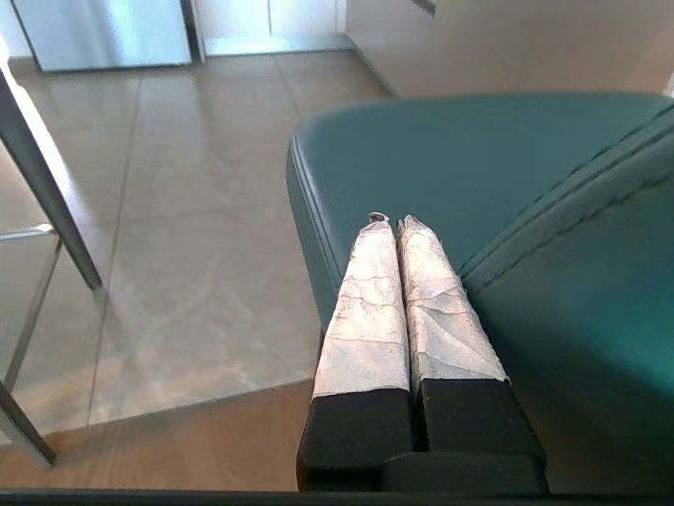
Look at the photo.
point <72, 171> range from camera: 144cm
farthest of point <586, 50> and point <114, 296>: point <114, 296>
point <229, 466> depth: 77cm
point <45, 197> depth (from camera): 88cm
